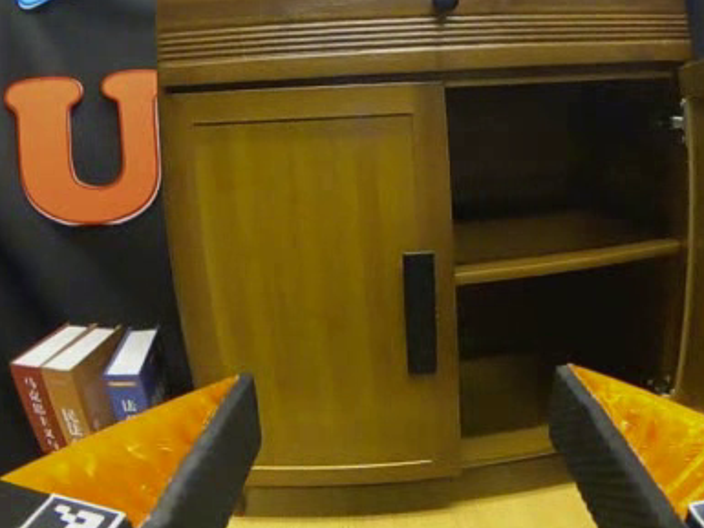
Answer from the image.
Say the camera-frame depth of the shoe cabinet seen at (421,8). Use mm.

473 mm

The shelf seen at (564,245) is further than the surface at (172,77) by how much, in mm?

119 mm

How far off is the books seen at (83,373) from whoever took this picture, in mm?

583 mm

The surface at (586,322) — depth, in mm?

924 mm

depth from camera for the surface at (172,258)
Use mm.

539 mm

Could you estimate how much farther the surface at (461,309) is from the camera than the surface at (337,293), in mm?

362 mm

